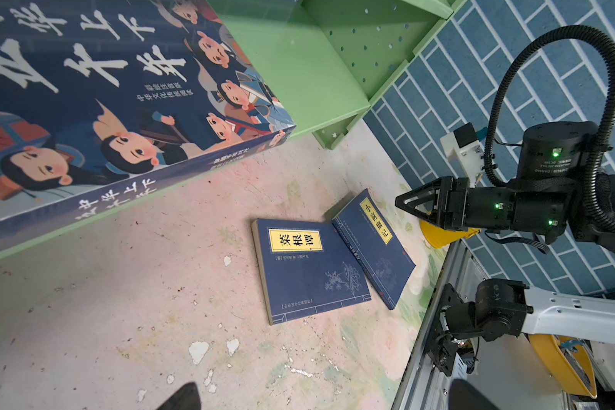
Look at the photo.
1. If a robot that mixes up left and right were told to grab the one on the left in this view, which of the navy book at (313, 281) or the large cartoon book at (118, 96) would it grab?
the navy book
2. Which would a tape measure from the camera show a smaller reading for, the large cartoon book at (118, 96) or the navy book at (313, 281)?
the large cartoon book
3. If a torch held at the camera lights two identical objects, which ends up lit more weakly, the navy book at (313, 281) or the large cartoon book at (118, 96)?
the navy book
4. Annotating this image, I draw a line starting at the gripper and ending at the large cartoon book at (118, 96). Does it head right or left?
left
